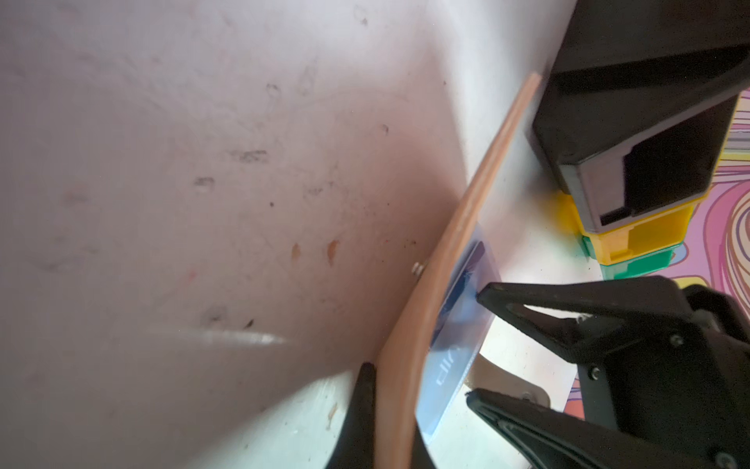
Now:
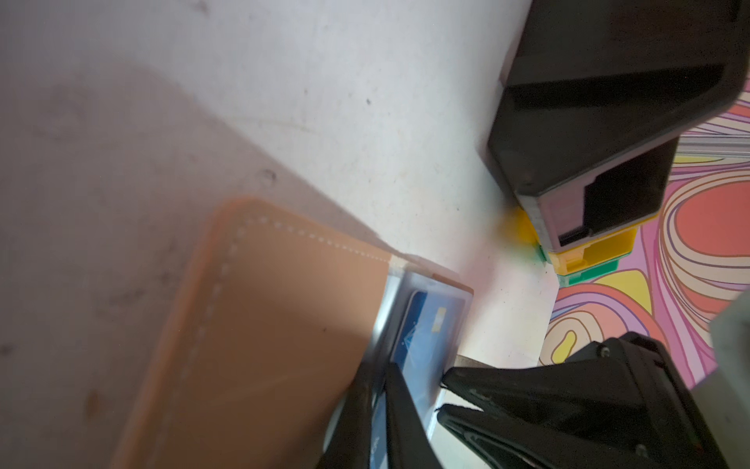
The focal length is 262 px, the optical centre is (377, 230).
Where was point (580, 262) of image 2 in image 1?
[625, 252]
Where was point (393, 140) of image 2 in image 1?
[460, 112]
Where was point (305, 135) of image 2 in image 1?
[407, 103]
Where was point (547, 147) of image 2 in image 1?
[587, 124]
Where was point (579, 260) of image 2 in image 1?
[624, 249]
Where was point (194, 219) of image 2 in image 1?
[345, 151]
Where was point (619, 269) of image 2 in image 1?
[674, 270]
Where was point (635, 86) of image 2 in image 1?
[669, 67]
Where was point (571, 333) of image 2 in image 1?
hidden
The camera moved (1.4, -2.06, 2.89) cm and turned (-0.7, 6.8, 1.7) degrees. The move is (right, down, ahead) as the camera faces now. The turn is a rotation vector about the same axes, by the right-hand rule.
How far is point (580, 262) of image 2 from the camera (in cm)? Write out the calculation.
Same point in image 1: (625, 252)
Lens distortion: small
Corrected for the turn = (625, 252) rotated by (0.7, -6.8, -1.7) degrees = (572, 241)
Shift in y = 241 - 262 = -21 px
Pixels from centre = 241 - 230 = 11 px
Depth = (focal length × move down - pixels from centre × move ahead) / shift = (262 × (-2.06) - 11 × 2.89) / (-21) = (-539.72 - 31.79) / (-21) = -571.51 / (-21) = 27.2 cm
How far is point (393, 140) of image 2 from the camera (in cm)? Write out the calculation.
Same point in image 1: (460, 112)
Lens distortion: small
Corrected for the turn = (460, 112) rotated by (0.7, -6.8, -1.7) degrees = (424, 110)
Shift in x = 424 - 393 = 31 px
Pixels from centre = 424 - 377 = 47 px
Depth = (focal length × move right - pixels from centre × move ahead) / shift = (262 × 1.4 - 47 × 2.89) / 31 = (366.8 - 135.83) / 31 = 230.97 / 31 = 7.5 cm
